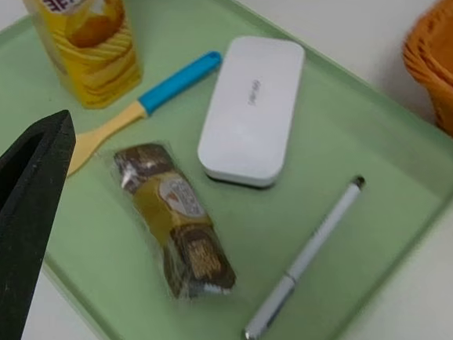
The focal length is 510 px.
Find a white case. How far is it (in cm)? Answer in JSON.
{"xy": [248, 118], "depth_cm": 36.4}
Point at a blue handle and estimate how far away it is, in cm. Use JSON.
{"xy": [200, 67], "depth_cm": 41.0}
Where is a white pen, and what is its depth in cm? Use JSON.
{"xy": [280, 293], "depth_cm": 31.6}
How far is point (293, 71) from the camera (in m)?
0.39
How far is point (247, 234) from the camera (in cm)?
34.6
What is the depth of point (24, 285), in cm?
8.9
